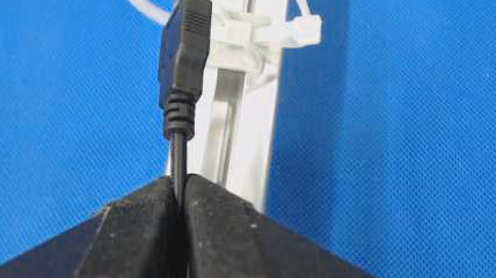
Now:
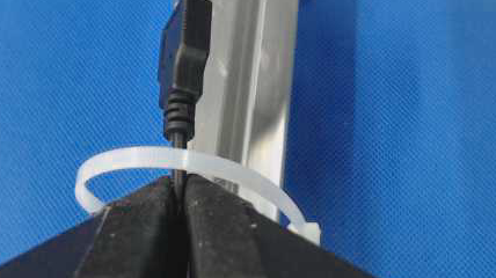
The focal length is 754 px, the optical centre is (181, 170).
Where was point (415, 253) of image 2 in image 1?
[404, 71]
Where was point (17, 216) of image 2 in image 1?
[56, 38]
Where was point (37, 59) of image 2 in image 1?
out of view
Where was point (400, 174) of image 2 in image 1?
[393, 7]
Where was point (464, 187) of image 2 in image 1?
[449, 18]
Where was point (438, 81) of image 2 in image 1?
out of view
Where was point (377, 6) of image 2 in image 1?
out of view
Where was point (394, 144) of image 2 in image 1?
out of view
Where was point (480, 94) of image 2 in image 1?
out of view
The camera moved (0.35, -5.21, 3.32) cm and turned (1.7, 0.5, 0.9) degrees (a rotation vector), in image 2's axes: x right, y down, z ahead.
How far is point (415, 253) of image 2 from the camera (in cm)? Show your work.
Match in image 1: (404, 71)
Lens distortion: small
Without the rotation = (404, 71) rotated by (-1.7, -0.5, -0.9) degrees = (395, 90)
Shift in y = 90 - 253 = -163 px
Pixels from centre = 90 - 170 = -80 px
Depth = (focal length × move down - pixels from centre × move ahead) / shift = (754 × (-5.21) - (-80) × 3.32) / (-163) = (-3928.34 - (-265.6)) / (-163) = -3662.74 / (-163) = 22.5 cm
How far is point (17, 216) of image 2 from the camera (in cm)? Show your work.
Match in image 1: (56, 38)
Lens distortion: small
Without the rotation = (56, 38) rotated by (-1.7, -0.5, -0.9) degrees = (48, 63)
Shift in y = 63 - 216 = -153 px
Pixels from centre = 63 - 170 = -107 px
Depth = (focal length × move down - pixels from centre × move ahead) / shift = (754 × (-5.21) - (-107) × 3.32) / (-153) = (-3928.34 - (-355.24)) / (-153) = -3573.1 / (-153) = 23.4 cm
